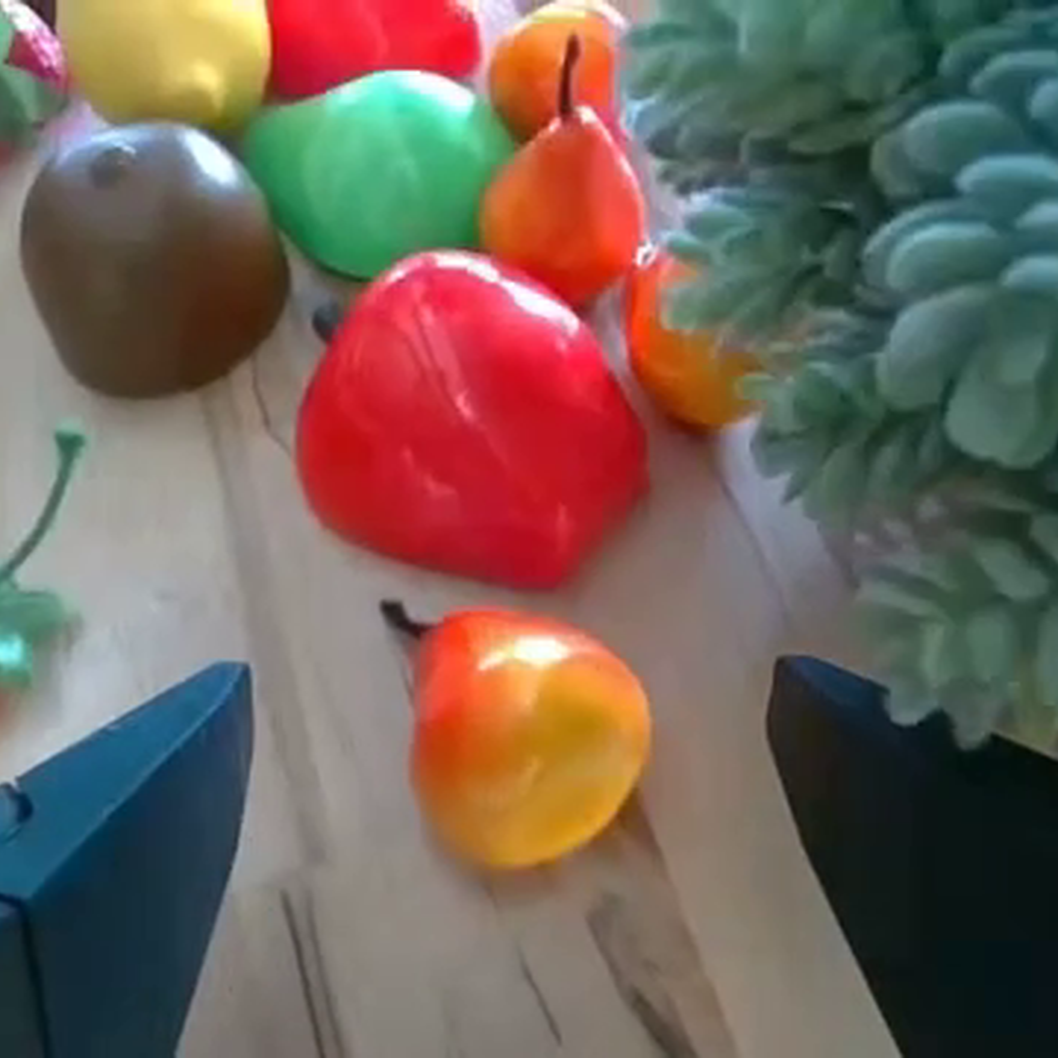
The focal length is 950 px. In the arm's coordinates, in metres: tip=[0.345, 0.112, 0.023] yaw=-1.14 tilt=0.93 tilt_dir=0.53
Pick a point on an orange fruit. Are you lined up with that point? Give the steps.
Orange fruit: at (527, 739)
Spot straight below the gripper: (533, 709)
Offset right in the picture ≈ -0.002 m
Offset up in the picture ≈ -0.004 m
Picture right, in the arm's axes = (cos(yaw), sin(yaw)) = (cos(-1.14), sin(-1.14)) = (0.418, -0.909)
Picture up, in the arm's axes = (-sin(yaw), cos(yaw)) = (0.909, 0.418)
Move = offset right · picture right + offset up · picture up = -0.002 · (0.418, -0.909) + (-0.004) · (0.909, 0.418) = (-0.004, 0.000) m
Goal = tip + move = (0.345, 0.112) + (-0.004, 0.000) = (0.341, 0.112) m
Distance to move = √((-0.004)² + 0.000²) = 0.004 m
Lined up (within 0.02 m)? 0.004 < 0.02, so yes
